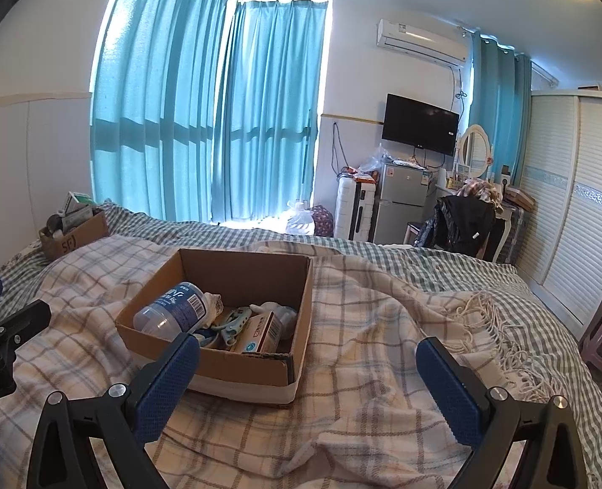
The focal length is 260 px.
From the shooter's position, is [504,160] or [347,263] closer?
[347,263]

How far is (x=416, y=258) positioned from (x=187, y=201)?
1.72 m

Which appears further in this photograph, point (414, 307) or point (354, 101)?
point (354, 101)

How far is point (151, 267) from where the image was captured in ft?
1.65

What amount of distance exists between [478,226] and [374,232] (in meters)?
0.96

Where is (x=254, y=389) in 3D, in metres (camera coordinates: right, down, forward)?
(-0.051, 0.154, 0.244)

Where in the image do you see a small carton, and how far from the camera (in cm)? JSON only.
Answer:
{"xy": [258, 336], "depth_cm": 29.7}

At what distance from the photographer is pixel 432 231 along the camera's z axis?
4.440ft

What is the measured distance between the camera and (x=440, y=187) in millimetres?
2068

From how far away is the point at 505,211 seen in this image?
6.044 feet

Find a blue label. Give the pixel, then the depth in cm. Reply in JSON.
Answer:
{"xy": [172, 310], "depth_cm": 26.4}

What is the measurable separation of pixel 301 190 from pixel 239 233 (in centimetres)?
188.6

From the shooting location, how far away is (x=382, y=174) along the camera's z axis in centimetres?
195.5

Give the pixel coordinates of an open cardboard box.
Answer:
[301, 298]

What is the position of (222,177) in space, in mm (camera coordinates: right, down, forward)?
(-758, -648, 2381)

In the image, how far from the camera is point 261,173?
7.986 feet

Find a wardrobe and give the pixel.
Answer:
[583,214]

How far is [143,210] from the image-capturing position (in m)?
1.25

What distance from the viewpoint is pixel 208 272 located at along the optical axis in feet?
1.34

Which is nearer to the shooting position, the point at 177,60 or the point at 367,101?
the point at 177,60

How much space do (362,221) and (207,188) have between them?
136.5cm
